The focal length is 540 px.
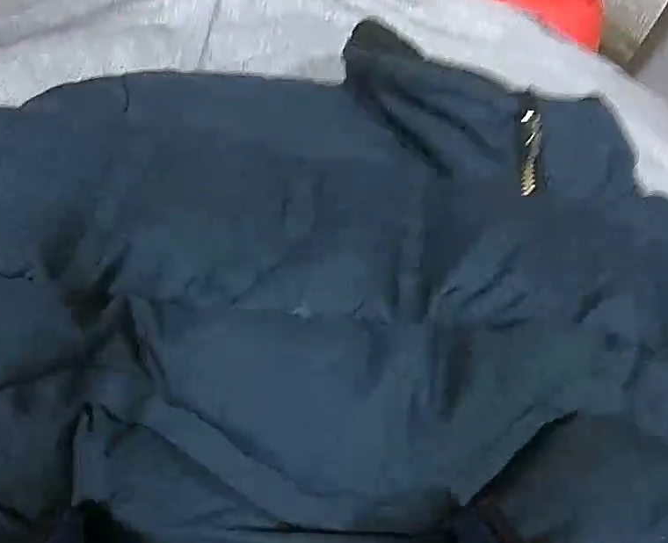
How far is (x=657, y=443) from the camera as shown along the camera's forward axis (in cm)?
14.0

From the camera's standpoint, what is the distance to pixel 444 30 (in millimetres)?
405

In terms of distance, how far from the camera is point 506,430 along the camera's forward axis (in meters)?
0.132

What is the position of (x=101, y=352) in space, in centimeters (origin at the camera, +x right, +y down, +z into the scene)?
(-5.7, 1.9, 12.3)

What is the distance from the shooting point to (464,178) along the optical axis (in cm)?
20.4

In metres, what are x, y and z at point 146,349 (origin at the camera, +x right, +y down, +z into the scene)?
(-0.045, 0.018, 0.124)

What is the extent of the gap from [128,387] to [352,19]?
1.102 feet

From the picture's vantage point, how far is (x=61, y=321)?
0.403ft

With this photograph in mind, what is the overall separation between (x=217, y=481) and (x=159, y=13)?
304mm

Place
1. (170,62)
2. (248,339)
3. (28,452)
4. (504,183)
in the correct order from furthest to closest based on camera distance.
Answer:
(170,62) → (504,183) → (248,339) → (28,452)

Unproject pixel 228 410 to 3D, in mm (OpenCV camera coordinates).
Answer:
(-24, 32, 118)

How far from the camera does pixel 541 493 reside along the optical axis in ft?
0.402

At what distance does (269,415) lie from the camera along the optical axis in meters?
0.119

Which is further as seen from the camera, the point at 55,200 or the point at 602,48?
the point at 602,48

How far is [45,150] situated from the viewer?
0.506 ft

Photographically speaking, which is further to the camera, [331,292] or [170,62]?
[170,62]

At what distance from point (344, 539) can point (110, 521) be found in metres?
0.054

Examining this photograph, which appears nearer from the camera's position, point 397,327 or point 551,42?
point 397,327

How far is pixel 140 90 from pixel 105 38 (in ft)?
0.420

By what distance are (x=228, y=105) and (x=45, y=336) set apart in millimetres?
123

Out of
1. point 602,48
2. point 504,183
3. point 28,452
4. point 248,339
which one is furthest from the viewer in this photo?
point 602,48

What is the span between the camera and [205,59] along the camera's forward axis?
0.302 m
